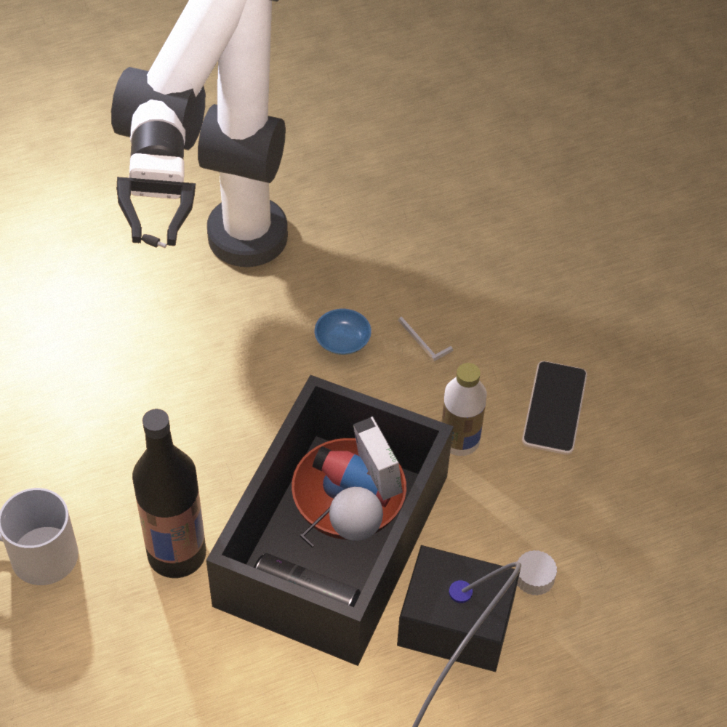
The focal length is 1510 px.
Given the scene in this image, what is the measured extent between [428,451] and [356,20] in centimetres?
92.2

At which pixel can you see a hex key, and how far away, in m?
(422,343), 2.136 m

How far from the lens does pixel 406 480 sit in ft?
6.578

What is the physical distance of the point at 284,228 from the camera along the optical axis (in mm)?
2226

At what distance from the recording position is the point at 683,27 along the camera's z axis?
8.401ft

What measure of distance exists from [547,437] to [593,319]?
8.97 inches

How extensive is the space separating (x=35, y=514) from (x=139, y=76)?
0.584m

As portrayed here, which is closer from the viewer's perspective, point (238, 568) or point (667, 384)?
point (238, 568)

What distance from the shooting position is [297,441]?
1.960 m

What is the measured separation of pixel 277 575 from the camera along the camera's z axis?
1.857 m

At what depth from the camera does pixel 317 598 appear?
1767 mm

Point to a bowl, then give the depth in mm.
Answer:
(342, 331), 2150 mm

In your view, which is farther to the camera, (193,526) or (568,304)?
(568,304)

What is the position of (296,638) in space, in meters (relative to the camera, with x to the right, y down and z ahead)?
(-0.083, 0.340, 1.859)

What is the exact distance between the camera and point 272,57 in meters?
2.495

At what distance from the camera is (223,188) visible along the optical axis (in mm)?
2143

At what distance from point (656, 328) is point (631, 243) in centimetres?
16.5

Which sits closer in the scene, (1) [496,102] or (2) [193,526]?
(2) [193,526]

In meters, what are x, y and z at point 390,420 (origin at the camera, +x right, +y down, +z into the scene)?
(0.034, 0.074, 1.940)
